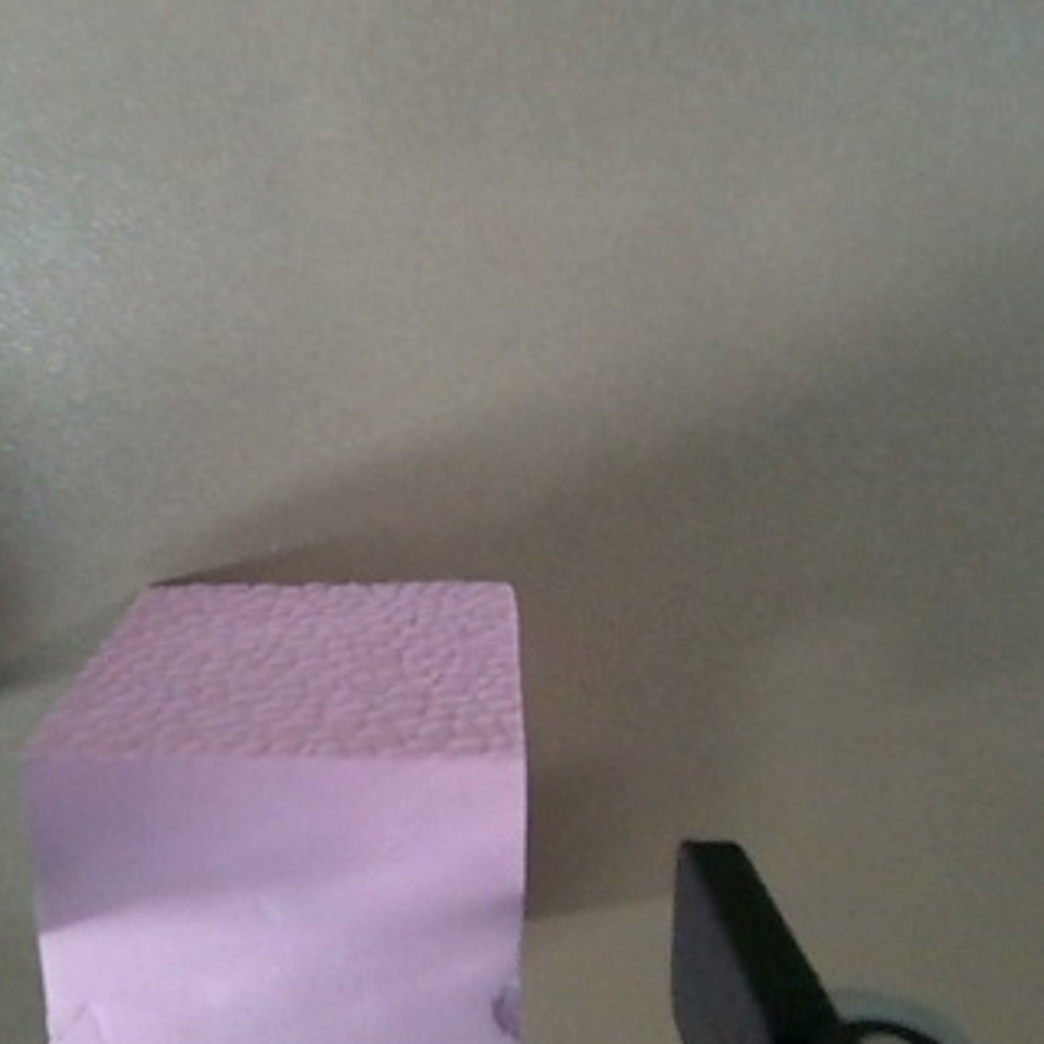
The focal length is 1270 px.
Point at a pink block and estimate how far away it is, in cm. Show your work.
Pixel: (276, 787)
Opposite edges: (37, 890), (522, 890)
Size in pixels = 522 - 37 = 485 px
Physical size: about 5.8 cm
Distance from the camera = focal length * physical size / size in pixels = 1270 * 5.8 / 485 = 15.2 cm
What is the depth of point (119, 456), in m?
0.20
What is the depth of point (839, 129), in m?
0.18
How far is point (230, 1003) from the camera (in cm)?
15.4
